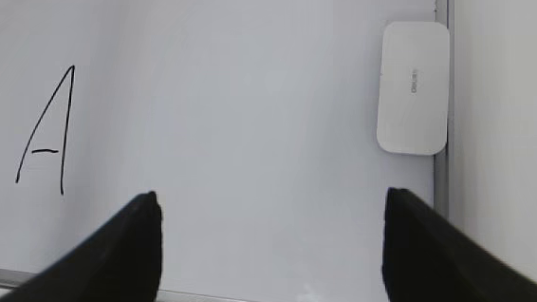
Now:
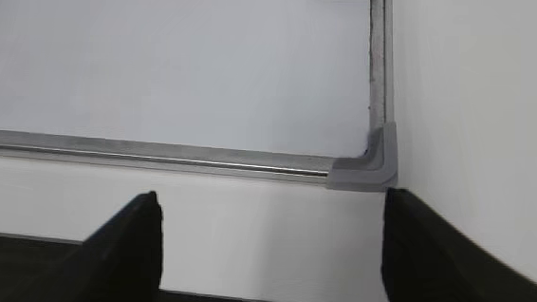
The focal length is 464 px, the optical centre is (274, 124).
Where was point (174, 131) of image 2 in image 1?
[272, 292]
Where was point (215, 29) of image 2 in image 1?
[298, 192]
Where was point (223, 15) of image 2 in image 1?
[303, 177]
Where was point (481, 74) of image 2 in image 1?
[531, 244]
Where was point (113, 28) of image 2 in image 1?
[213, 189]
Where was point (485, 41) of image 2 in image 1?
out of view
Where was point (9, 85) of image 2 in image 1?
hidden
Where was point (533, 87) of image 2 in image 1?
out of view
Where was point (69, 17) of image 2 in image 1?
[176, 178]
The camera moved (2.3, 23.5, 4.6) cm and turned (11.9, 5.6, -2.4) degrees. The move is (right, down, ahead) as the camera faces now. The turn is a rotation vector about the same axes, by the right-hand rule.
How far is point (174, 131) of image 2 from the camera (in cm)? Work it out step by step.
Same point in image 1: (272, 292)
Lens distortion: small
Without the rotation = (272, 292) rotated by (-11.9, -5.6, 2.4) degrees = (214, 412)
Disparity in y = 412 − 131 = 281 px
Pixels from centre = 412 − 124 = 288 px
Depth = (focal length × move down − pixels from centre × move ahead) / disparity = (464 × 23.5 − 288 × 4.6) / 281 = (10904 − 1324.8) / 281 = 9579.2 / 281 = 34.1 cm
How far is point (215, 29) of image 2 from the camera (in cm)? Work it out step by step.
Same point in image 1: (298, 192)
Lens distortion: small
Without the rotation = (298, 192) rotated by (-11.9, -5.6, 2.4) degrees = (247, 295)
Disparity in y = 295 − 29 = 266 px
Pixels from centre = 295 − 124 = 171 px
Depth = (focal length × move down − pixels from centre × move ahead) / disparity = (464 × 23.5 − 171 × 4.6) / 266 = (10904 − 786.6) / 266 = 10117.4 / 266 = 38.0 cm
